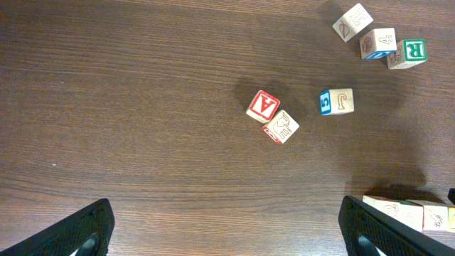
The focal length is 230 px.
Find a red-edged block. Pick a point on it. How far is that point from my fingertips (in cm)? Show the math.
Where the fingertips would meet: at (225, 210), depth ≈ 9.5 cm
Red-edged block: at (263, 107), depth ≈ 28.5 cm
Ahead = object depth - fingertip depth = 28.5 - 9.5 = 19.0 cm
Right of the fingertips ≈ 4.4 cm
Down from the fingertips ≈ -6.0 cm
Total distance = sqrt(ahead^2 + right^2 + down^2) = sqrt(19.0^2 + 4.4^2 + (-6.0)^2) = 20.4 cm
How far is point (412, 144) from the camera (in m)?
0.33
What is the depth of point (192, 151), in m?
0.31
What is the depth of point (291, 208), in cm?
30.8
